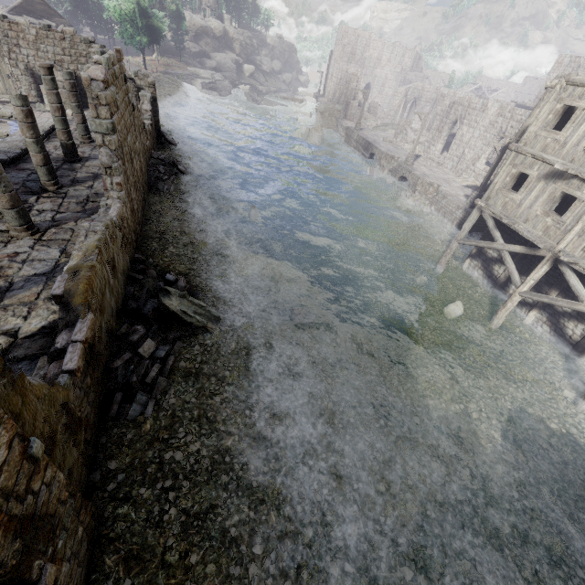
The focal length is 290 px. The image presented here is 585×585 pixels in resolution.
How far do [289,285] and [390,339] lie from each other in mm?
5625

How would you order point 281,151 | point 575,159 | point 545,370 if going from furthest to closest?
point 281,151
point 545,370
point 575,159

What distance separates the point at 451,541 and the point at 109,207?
14227 mm

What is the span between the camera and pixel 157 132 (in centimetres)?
2556

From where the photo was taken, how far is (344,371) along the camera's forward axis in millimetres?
11477

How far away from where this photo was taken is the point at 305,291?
49.8ft

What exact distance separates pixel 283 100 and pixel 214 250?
184 feet

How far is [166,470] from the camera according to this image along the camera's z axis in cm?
709

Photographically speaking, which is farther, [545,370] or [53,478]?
[545,370]

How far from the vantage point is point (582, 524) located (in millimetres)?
8570

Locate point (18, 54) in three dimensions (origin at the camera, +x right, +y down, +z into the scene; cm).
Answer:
(-1919, -1669, 2050)

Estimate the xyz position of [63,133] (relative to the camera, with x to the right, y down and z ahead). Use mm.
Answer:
(-10813, -7489, 13812)

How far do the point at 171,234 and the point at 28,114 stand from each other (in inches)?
263

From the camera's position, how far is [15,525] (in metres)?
3.38

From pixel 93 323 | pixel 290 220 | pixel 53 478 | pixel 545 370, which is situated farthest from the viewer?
pixel 290 220

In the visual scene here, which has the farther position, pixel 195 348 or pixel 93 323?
pixel 195 348

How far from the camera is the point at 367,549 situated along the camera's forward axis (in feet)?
23.7

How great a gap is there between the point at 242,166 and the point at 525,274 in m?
24.4

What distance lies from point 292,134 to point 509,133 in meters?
26.5

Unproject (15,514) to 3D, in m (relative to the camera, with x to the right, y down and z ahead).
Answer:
(-3.21, 2.57, 3.39)

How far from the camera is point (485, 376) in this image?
41.2 ft

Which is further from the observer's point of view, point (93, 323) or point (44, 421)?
point (93, 323)

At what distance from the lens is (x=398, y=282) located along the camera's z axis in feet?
56.5
